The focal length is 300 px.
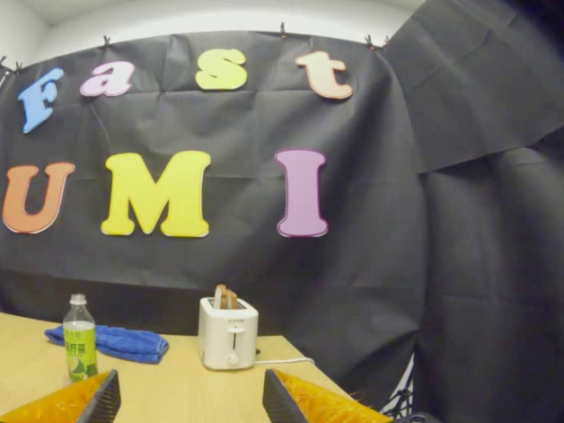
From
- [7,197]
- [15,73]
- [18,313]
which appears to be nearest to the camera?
[18,313]

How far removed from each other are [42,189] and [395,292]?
1275 mm

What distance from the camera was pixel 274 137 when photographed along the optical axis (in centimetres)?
91.5

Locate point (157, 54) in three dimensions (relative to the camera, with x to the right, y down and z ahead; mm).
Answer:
(-448, -779, 962)

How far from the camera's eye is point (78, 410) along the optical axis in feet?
0.222

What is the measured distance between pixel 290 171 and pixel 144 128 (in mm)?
520

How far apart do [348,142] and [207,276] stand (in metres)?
0.657

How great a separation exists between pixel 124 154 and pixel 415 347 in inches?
47.42

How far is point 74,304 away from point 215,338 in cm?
31.3

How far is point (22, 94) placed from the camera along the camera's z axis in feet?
2.784

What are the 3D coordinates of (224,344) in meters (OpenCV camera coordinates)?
(-0.112, 0.327, 0.555)

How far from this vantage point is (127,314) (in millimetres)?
722

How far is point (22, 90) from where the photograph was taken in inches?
33.62

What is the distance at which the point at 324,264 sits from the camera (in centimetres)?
84.4

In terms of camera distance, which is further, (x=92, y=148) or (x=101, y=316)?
(x=92, y=148)

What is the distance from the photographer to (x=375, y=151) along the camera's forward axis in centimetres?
92.9

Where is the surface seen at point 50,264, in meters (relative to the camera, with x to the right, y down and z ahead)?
(-0.750, 0.183, 0.703)

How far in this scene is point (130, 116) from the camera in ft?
2.883

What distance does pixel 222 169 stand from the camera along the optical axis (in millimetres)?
868

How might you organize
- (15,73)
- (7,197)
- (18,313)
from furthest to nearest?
1. (15,73)
2. (7,197)
3. (18,313)

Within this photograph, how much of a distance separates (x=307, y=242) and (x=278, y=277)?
0.144m

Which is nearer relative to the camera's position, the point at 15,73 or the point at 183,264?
the point at 183,264
